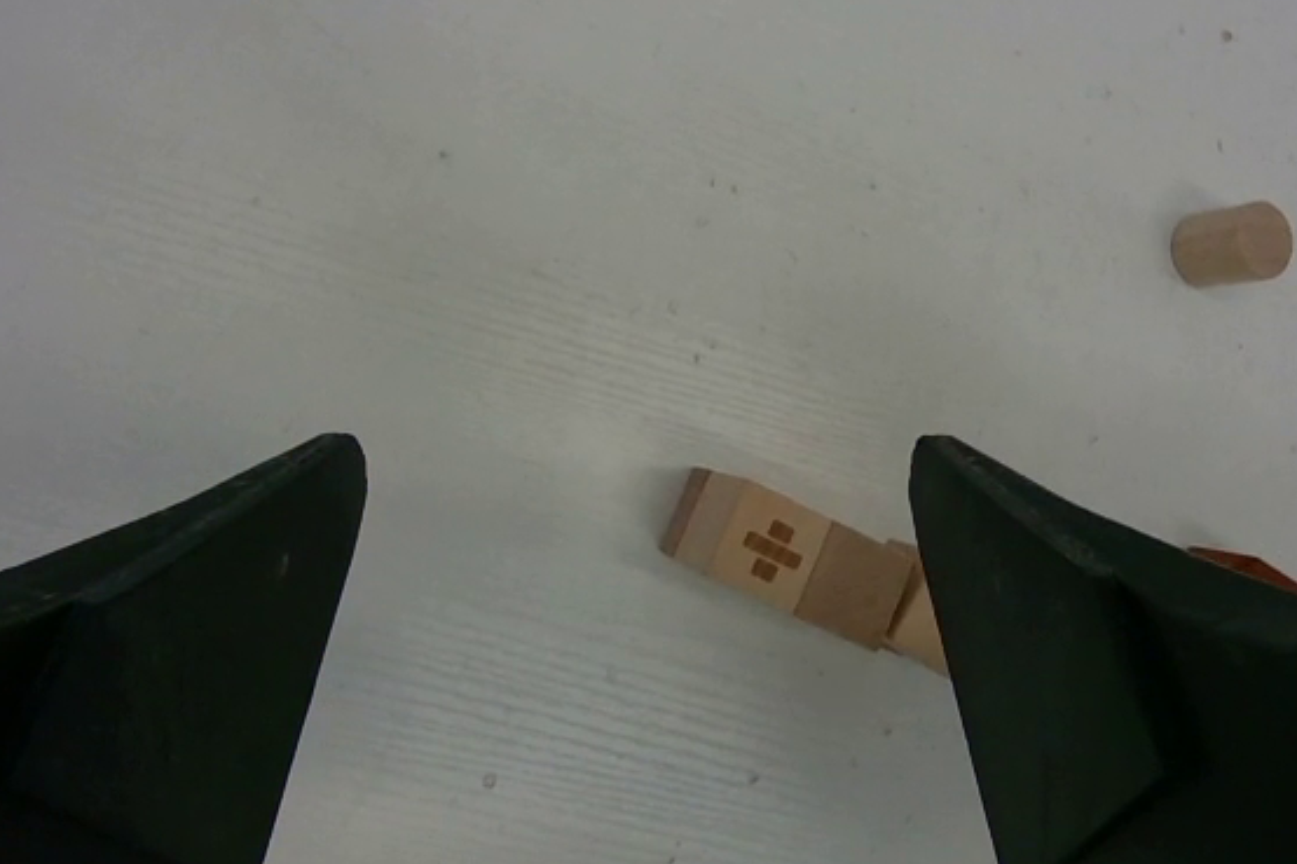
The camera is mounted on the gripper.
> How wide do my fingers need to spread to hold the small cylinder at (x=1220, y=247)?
2.8 centimetres
